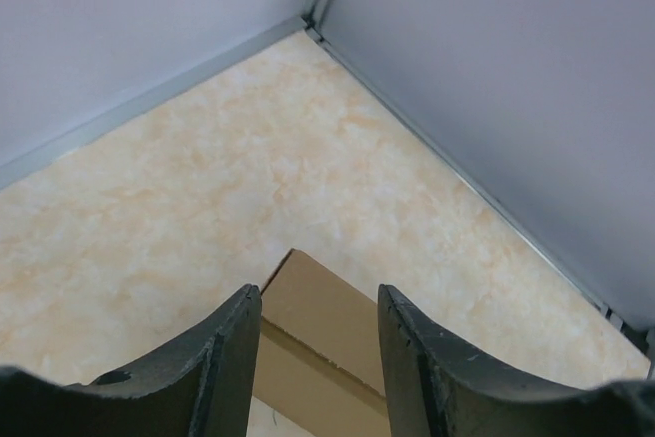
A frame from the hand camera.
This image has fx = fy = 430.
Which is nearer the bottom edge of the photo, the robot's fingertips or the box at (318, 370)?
The box at (318, 370) is closer to the bottom edge than the robot's fingertips.

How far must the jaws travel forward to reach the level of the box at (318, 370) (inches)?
I'd say 1.0 inches.

